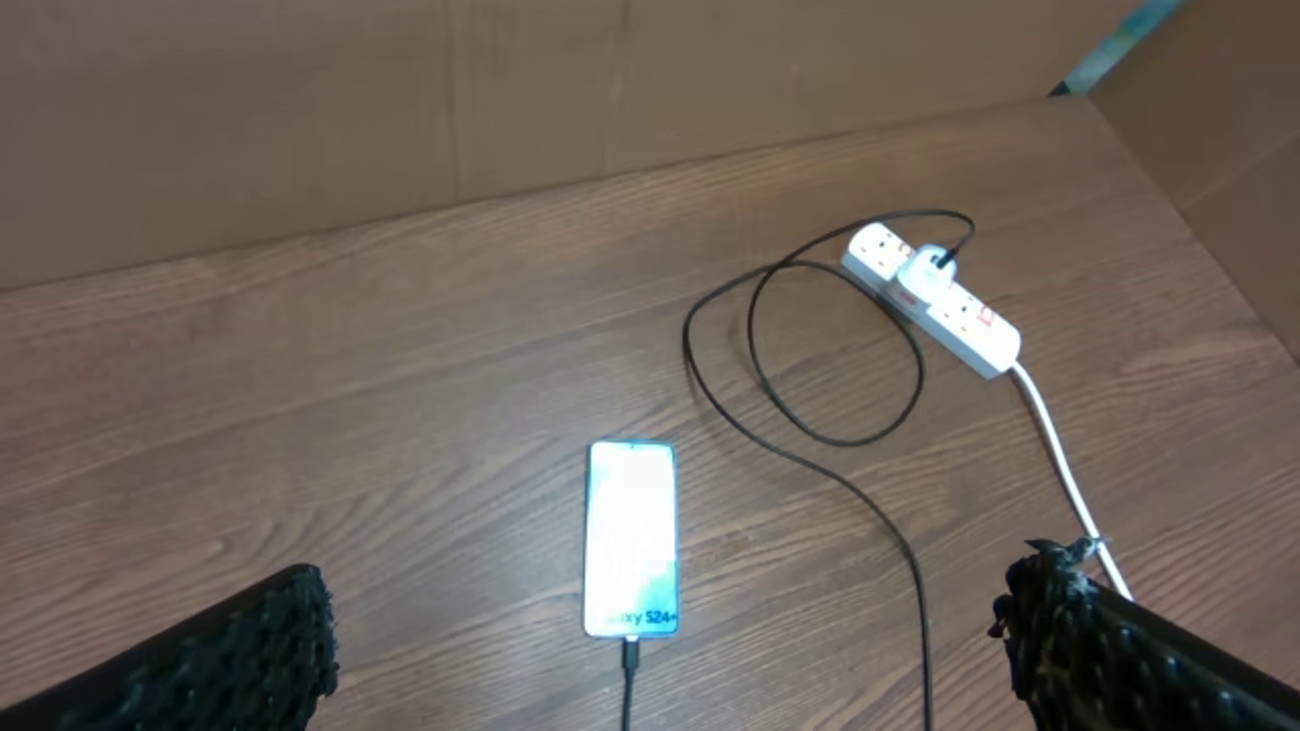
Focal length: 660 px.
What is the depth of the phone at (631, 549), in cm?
53.5
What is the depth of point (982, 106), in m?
0.876
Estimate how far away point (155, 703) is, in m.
0.060
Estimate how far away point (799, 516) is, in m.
0.590
